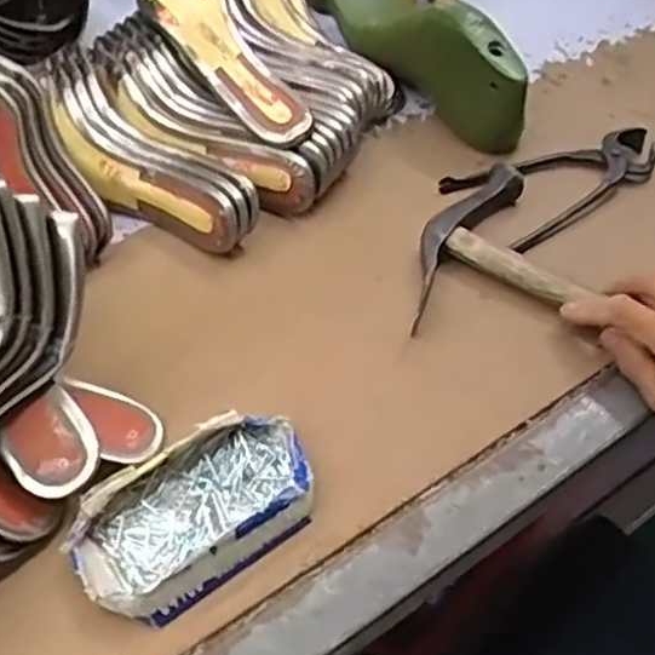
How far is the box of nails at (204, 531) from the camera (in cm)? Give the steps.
Edges: (83, 591), (298, 437)
Real span ≈ 14.8 cm
Span in the image = sqrt((298 - 83)^2 + (591 - 437)^2) = 264 px
Focal length ≈ 770 px
Distance = focal length * real span / span in the image = 770 * 14.8 / 264 = 43.2 cm
